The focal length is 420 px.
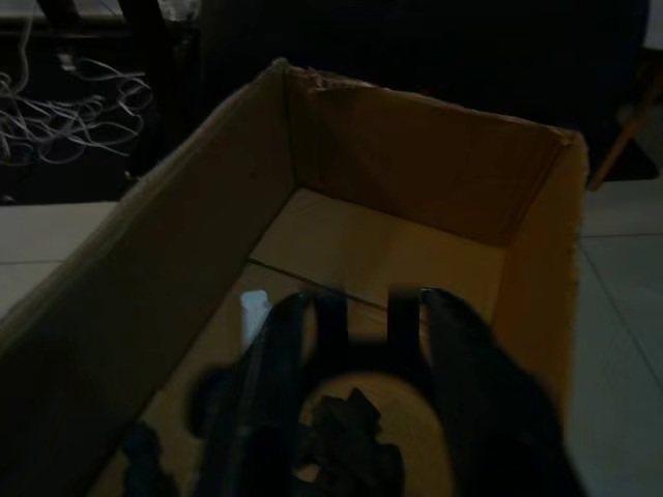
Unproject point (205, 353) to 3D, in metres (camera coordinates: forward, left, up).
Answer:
(0.407, 0.121, -0.104)

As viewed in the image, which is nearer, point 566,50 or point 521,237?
point 566,50

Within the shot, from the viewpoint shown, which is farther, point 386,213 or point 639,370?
point 639,370

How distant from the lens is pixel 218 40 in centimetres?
43.5

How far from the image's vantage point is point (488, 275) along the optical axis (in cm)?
45.8

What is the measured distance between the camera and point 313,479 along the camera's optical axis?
0.308 m

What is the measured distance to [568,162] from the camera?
35.9 cm

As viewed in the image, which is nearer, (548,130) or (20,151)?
(548,130)

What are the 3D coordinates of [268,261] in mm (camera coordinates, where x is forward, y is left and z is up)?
(471, 71, -18)

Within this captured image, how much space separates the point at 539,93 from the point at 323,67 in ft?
0.660

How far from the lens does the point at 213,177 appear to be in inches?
14.68

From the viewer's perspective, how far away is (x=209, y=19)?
1.409ft

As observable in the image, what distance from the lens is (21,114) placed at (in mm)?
1242

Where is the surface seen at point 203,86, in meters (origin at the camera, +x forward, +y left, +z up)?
(0.458, 0.139, 0.171)

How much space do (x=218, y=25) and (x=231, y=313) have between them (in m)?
0.292

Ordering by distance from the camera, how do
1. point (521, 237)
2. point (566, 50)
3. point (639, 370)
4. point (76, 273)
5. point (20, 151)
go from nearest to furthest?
point (76, 273), point (566, 50), point (521, 237), point (639, 370), point (20, 151)

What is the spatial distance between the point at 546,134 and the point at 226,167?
28.4 centimetres

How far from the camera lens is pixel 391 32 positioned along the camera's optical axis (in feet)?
1.295

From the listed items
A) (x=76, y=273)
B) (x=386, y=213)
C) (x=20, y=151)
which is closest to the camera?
(x=76, y=273)

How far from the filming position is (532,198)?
0.419m

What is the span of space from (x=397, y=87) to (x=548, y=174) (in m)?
0.164

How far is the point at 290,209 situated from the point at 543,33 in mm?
312

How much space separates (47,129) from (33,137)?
40 millimetres
